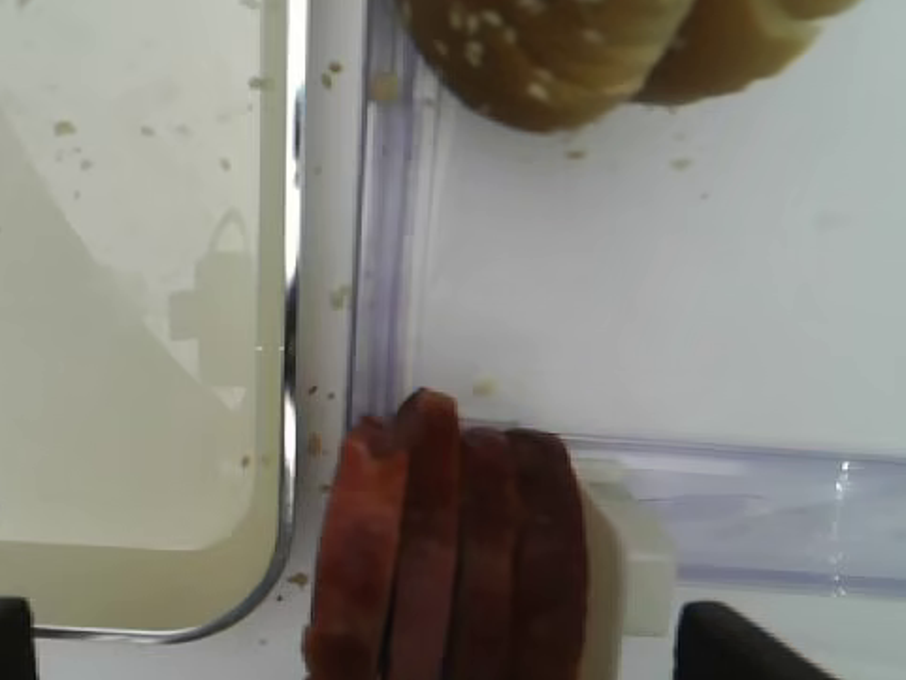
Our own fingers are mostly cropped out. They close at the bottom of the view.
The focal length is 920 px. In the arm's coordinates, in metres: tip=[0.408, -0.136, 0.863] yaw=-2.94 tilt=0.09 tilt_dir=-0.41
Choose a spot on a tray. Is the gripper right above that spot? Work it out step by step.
Tray: at (34, 277)
Going straight down, the gripper lands at: (364, 599)
Gap right in the picture ≈ -0.077 m
Gap up in the picture ≈ 0.033 m
Picture right, in the arm's axes = (cos(yaw), sin(yaw)) = (cos(-2.94), sin(-2.94)) = (-0.980, -0.200)
Picture up, in the arm's axes = (-sin(yaw), cos(yaw)) = (0.200, -0.980)
Move = gap right × picture right + gap up × picture up = -0.077 × (-0.980, -0.200) + 0.033 × (0.200, -0.980) = (0.082, -0.017) m
New position = tip + move = (0.408, -0.136) + (0.082, -0.017) = (0.490, -0.153) m
Length of the move = √(0.082² + (-0.017)²) = 0.084 m
Lined up (within 0.02 m)? 0.084 ≥ 0.02, so no
